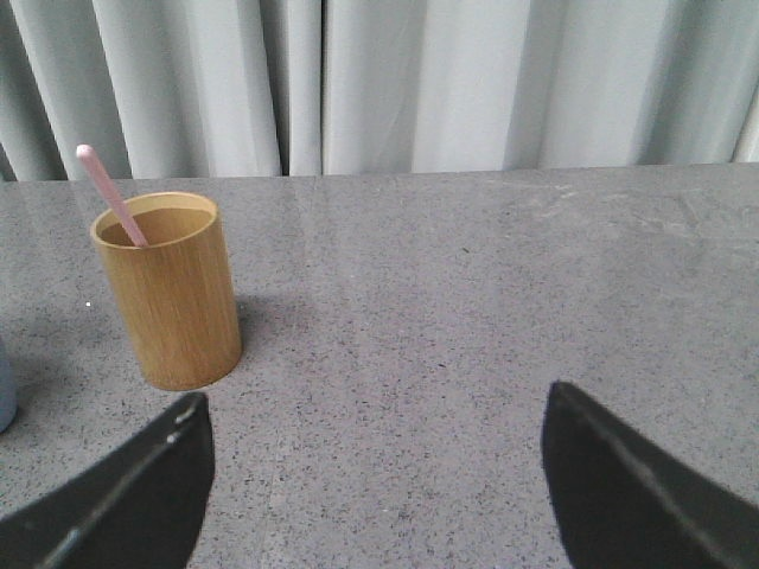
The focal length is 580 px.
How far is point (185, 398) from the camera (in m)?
0.108
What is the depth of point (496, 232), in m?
0.630
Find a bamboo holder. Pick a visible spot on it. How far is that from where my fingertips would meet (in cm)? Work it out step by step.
Where the fingertips would meet: at (390, 430), depth ≈ 11.7 cm
Bamboo holder: at (172, 283), depth ≈ 38.7 cm
Forward = object depth − fingertip depth = 38.7 − 11.7 = 27.0 cm
Right of the fingertips ≈ -13.7 cm
Down from the fingertips ≈ -2.3 cm
Total distance = √(forward² + right² + down²) = √(27.0² + (-13.7)² + (-2.3)²) = 30.4 cm
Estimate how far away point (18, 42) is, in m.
0.683
